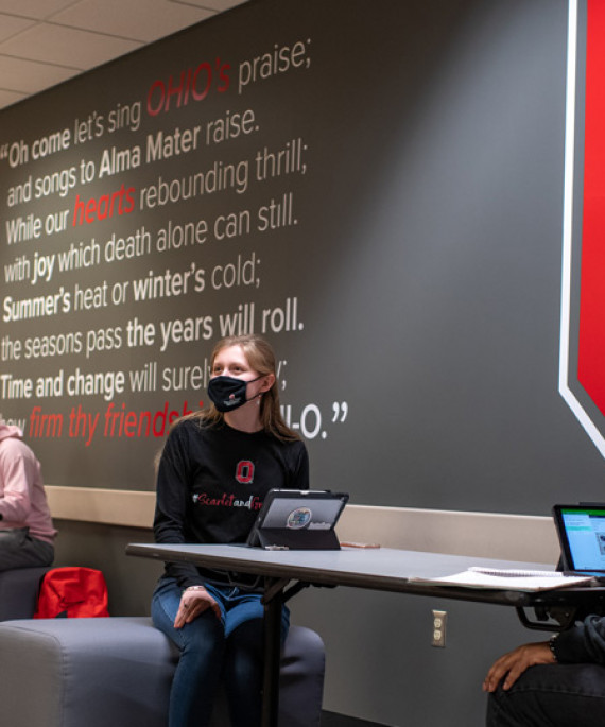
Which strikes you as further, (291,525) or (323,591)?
(323,591)

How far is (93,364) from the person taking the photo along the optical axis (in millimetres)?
5781

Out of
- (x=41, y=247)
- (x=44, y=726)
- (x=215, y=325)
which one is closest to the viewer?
(x=44, y=726)

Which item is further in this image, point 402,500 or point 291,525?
point 402,500

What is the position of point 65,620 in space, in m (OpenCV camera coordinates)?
(-0.70, 0.76, 3.25)

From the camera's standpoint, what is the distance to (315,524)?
3086mm

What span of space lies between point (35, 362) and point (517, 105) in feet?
11.4

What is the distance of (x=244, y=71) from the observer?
4992mm

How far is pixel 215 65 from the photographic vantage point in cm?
516

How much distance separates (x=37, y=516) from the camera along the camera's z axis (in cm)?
541

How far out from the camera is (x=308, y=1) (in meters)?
4.66

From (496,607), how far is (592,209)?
4.46 ft

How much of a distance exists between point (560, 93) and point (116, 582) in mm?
3283

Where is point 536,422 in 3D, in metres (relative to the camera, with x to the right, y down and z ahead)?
(0.77, 0.19, 3.60)

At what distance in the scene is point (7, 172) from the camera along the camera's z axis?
6672 millimetres

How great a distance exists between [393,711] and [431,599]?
0.44m

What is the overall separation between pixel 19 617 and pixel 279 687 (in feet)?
8.28

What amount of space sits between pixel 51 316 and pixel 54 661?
3484 mm

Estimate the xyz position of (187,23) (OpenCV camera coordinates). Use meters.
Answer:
(-0.55, -1.62, 5.27)

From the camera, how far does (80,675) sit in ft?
9.62

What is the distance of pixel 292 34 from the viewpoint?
475 centimetres

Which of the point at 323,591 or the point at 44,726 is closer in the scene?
the point at 44,726

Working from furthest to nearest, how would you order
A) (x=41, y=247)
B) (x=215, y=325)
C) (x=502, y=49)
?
(x=41, y=247) > (x=215, y=325) > (x=502, y=49)
